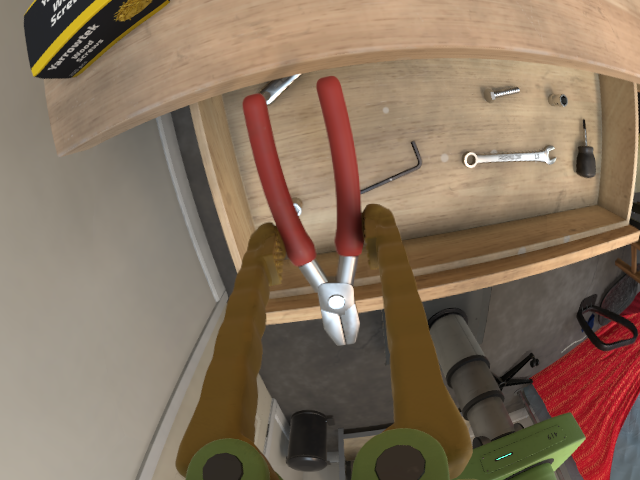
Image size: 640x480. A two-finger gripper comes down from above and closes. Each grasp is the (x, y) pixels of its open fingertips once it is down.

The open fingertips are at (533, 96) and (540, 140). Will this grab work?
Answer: No

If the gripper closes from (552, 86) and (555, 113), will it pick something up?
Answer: Yes

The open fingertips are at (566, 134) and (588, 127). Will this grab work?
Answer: No

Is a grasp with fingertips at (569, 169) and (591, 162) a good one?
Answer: Yes

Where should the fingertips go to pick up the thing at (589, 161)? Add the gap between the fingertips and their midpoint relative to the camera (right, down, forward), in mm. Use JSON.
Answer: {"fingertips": [[572, 180], [591, 143]], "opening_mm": 76, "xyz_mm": [422, -126, 316]}

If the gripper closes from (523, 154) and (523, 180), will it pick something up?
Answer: No

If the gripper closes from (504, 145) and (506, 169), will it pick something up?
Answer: Yes

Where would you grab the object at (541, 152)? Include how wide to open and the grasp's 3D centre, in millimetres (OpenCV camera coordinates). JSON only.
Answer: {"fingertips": [[511, 143], [513, 170]], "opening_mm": 39, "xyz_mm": [270, -116, 330]}

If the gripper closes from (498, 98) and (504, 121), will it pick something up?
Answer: No

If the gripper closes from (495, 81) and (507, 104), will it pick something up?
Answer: Yes

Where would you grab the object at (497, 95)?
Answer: [[498, 81], [505, 104]]

